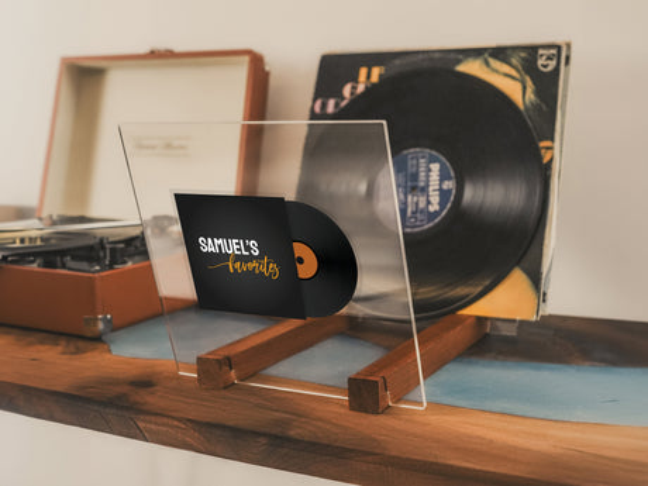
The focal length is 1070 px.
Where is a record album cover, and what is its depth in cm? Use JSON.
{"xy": [465, 164], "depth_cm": 120.1}
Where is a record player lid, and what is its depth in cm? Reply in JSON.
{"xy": [138, 102], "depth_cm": 153.6}
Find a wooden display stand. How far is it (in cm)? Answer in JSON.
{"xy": [364, 381], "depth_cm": 98.4}
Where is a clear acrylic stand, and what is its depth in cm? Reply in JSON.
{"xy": [300, 178], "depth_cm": 99.9}
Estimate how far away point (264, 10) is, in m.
1.491
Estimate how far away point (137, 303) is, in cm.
126.4
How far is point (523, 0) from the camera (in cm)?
131.7
